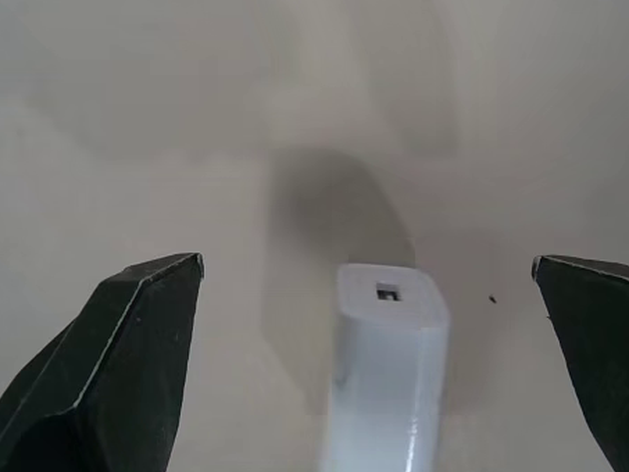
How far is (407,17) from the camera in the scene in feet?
0.43

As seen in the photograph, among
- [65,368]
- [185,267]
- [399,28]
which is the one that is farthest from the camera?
[399,28]

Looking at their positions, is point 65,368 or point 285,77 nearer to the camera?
point 65,368

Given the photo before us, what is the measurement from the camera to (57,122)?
13.9cm

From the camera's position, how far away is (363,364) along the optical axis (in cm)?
11.5

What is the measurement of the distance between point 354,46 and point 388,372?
0.08 meters

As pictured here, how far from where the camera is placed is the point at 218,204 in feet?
0.46

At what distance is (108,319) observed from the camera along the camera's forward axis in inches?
2.79

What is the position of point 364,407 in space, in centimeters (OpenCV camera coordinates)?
(1.0, 3.6, 11.6)

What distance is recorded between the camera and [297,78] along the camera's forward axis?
0.13 meters

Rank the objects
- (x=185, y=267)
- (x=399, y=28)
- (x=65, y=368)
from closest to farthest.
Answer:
(x=65, y=368)
(x=185, y=267)
(x=399, y=28)

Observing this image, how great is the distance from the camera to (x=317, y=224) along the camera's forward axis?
0.462 ft

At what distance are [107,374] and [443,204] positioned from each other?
0.316ft

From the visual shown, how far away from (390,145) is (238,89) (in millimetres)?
40

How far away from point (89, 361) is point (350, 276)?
0.07m

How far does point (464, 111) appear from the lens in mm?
134

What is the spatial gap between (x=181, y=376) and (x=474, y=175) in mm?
86

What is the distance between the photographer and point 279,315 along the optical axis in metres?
0.14

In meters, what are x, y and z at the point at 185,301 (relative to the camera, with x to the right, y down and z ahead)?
(-0.022, 0.011, 0.097)

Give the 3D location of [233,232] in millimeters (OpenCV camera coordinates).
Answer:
(-21, -1, 142)

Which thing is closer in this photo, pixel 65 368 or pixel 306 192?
pixel 65 368

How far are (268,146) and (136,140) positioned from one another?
3.4 cm

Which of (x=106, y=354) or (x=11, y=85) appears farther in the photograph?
(x=11, y=85)
